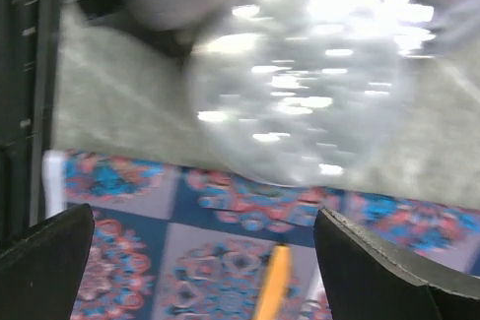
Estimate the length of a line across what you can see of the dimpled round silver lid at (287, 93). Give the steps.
Actual size ≈ 8.2 cm
Edges: (214, 149), (391, 16)
Apparent size = √((391 - 214)² + (149 - 16)²) = 221 px
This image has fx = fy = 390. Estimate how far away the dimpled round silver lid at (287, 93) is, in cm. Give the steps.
Distance = focal length · actual size / apparent size = 390 · 8.2 / 221 = 14.5 cm
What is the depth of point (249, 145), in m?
0.15
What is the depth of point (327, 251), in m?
0.13
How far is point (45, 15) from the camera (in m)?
0.23
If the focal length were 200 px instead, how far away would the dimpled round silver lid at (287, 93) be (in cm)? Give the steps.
Distance = focal length · actual size / apparent size = 200 · 8.2 / 221 = 7.4 cm
